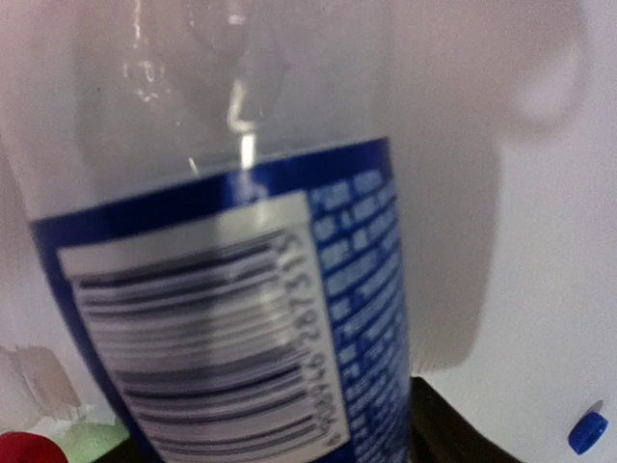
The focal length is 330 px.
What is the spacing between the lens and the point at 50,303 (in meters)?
0.083

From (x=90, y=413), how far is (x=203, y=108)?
0.388 feet

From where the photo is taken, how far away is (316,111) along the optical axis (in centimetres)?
8.0

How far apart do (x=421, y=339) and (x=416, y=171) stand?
5.4 centimetres

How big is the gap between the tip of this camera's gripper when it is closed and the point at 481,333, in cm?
6.5

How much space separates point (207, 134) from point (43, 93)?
55 mm

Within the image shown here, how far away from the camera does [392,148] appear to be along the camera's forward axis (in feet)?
0.276

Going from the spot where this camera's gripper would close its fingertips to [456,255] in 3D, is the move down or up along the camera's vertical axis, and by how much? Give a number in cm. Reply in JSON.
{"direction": "up", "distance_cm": 4.4}

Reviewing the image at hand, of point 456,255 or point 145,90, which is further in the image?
point 456,255

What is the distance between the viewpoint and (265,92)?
7.7 centimetres

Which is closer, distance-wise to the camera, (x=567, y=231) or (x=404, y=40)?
(x=404, y=40)

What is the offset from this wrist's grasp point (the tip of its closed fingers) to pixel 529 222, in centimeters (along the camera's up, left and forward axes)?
(5.4, -7.6, 0.2)

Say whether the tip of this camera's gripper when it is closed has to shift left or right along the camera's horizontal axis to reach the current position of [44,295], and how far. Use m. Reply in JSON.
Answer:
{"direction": "left", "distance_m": 0.085}

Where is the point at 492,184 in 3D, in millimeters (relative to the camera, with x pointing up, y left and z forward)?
(13, -57, 90)

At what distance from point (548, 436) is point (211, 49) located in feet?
0.811

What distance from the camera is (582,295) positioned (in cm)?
10.7

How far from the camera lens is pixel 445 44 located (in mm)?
79

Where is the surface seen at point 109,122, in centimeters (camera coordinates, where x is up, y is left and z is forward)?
(2.8, 5.3, 7.4)

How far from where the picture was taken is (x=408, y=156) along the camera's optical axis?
0.279 ft

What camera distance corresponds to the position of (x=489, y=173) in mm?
89

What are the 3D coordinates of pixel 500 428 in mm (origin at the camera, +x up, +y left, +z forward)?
(-99, -95, 119)

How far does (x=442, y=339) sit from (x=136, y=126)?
0.114m

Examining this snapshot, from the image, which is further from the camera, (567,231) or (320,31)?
(567,231)

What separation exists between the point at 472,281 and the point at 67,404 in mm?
157

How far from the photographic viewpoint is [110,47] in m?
0.069
